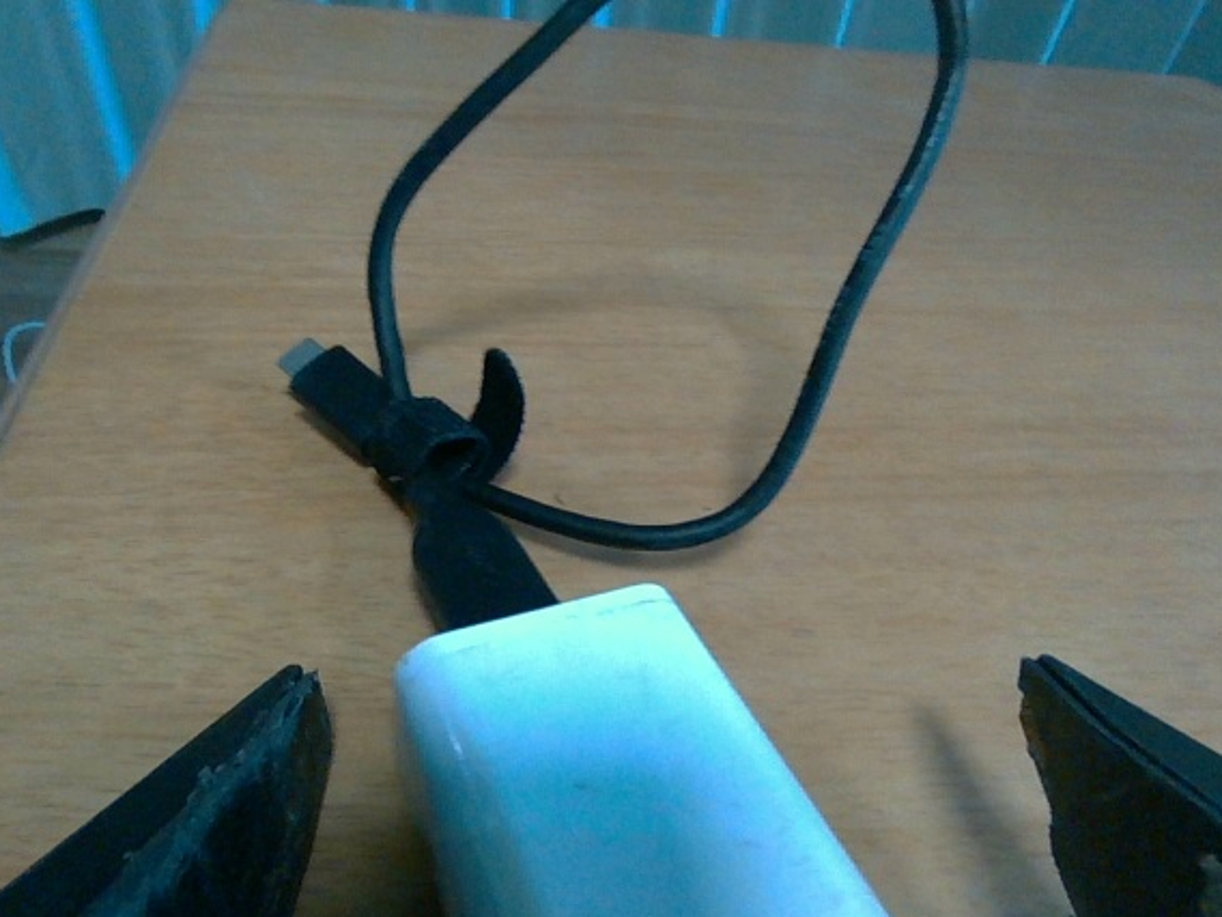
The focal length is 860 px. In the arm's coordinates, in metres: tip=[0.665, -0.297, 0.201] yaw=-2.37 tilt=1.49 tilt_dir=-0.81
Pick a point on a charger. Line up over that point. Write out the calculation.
Charger: pixel (622, 827)
Where the gripper would land: (654, 709)
Offset right in the image ≈ -0.005 m
Offset up in the image ≈ -0.018 m
Image right, in the arm's axes = (cos(yaw), sin(yaw)) = (cos(-2.37), sin(-2.37)) = (-0.717, -0.697)
Image up, in the arm's axes = (-sin(yaw), cos(yaw)) = (0.697, -0.717)
Move = offset right × image right + offset up × image up = -0.005 × (-0.717, -0.697) + (-0.018) × (0.697, -0.717) = (-0.009, 0.016) m
Target = tip + move = (0.665, -0.297) + (-0.009, 0.016) = (0.656, -0.281) m
Length of the move = √((-0.009)² + 0.016²) = 0.018 m
Lined up before moving (within 0.02 m)? 0.018 < 0.02, so yes
